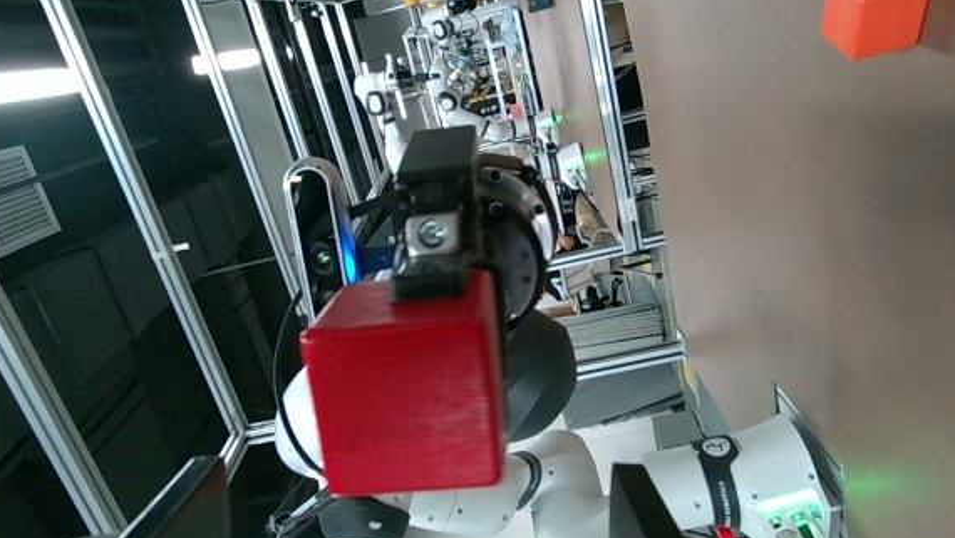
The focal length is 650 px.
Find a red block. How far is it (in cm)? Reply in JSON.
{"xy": [404, 374], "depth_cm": 20.9}
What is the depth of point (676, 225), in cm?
139.2
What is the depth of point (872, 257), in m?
0.619
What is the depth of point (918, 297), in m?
0.555
